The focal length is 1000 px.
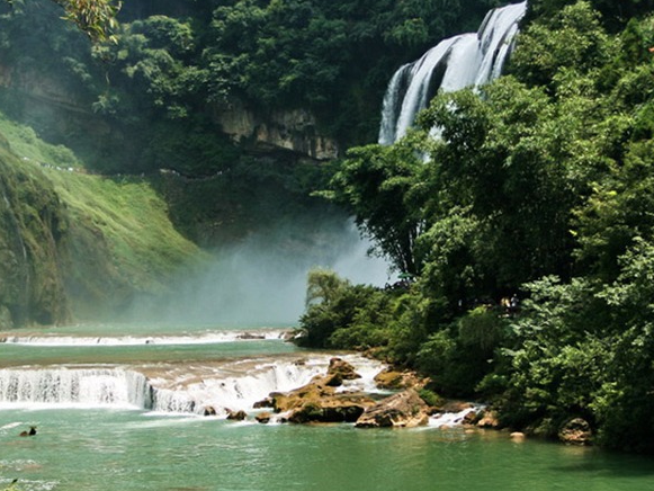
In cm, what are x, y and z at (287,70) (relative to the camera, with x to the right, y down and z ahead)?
(-278, -1228, 7160)

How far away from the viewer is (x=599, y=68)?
33799 millimetres

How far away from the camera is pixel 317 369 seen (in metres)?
30.7

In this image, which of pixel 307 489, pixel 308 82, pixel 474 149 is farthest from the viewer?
pixel 308 82

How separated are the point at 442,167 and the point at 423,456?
946cm

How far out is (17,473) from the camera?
17538mm

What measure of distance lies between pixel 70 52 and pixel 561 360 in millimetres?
63716

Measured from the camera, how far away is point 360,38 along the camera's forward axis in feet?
227

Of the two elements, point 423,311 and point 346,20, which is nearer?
point 423,311

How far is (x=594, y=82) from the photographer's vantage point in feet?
101

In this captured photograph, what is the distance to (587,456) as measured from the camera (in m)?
19.0

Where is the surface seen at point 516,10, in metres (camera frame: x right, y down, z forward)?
(8.86, -10.95, 47.77)

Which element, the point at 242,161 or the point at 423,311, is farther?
the point at 242,161

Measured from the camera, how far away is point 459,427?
75.7 feet

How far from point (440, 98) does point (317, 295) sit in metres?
15.5

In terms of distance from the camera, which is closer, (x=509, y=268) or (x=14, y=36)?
(x=509, y=268)

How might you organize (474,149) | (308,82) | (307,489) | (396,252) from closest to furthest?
(307,489) → (474,149) → (396,252) → (308,82)

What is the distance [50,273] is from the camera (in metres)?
56.4

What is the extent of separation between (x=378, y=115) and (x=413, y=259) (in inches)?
1280

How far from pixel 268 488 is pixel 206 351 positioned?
20.8m

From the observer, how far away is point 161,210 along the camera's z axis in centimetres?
7488

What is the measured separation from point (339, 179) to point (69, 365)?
15.6 metres

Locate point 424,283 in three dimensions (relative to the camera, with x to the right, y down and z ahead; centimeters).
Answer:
(287, 111, 2936)
